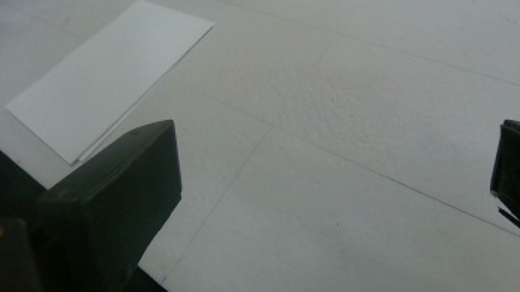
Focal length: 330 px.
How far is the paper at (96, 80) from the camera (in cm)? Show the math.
Physical size ~ 15.0 cm
Endpoints: (39, 138), (168, 9)
Size in the image = sqrt((168 - 39)**2 + (138 - 9)**2) = 182 px
Depth = focal length * physical size / size in the image = 330 * 15.0 / 182 = 27.2 cm
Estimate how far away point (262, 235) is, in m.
0.177
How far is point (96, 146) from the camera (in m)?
0.230
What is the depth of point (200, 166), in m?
0.207
